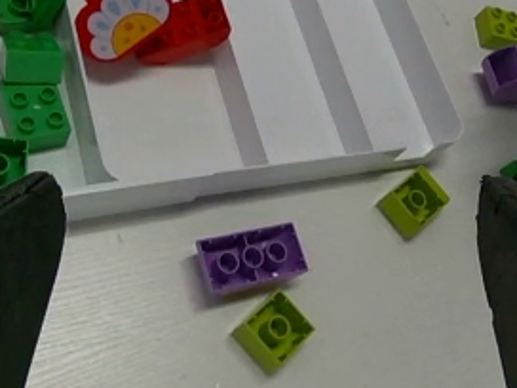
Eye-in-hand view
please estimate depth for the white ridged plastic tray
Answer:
Approximately 54.5 cm.
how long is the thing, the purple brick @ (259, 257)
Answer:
Approximately 6.3 cm.
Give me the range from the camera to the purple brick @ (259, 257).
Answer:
Approximately 43.9 cm.
